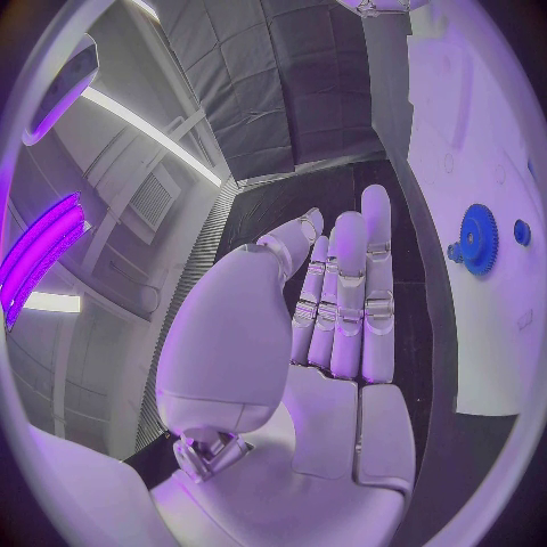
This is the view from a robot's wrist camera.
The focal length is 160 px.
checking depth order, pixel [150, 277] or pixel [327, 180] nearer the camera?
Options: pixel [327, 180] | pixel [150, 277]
pixel [327, 180]
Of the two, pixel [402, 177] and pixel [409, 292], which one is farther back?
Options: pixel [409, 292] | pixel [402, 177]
pixel [409, 292]
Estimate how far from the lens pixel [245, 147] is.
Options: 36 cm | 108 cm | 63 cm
108 cm
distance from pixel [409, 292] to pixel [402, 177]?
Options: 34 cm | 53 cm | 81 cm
53 cm
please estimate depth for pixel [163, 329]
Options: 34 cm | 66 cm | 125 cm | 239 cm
125 cm
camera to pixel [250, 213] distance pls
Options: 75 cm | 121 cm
121 cm
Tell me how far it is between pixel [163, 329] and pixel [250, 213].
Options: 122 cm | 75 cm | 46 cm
122 cm
